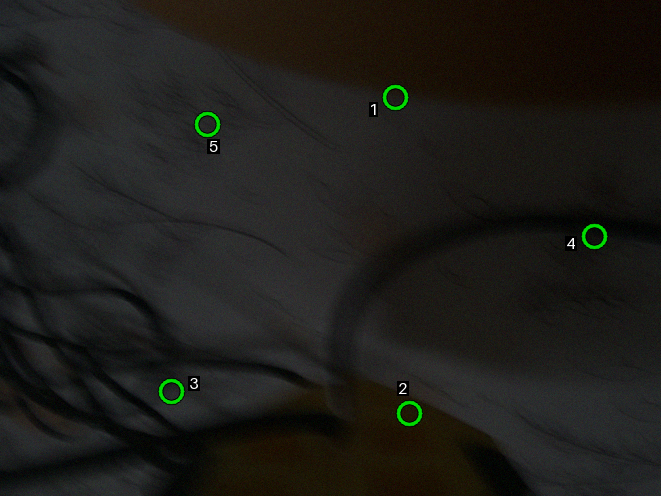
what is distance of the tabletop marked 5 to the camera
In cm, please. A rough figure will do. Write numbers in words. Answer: Ten centimetres
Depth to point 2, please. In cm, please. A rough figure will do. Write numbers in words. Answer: Seven centimetres
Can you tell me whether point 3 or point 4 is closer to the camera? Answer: Point 4
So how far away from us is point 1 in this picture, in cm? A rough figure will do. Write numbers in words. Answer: Eight centimetres
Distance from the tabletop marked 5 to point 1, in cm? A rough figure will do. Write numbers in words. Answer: Five centimetres
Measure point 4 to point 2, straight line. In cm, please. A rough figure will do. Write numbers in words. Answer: Five centimetres
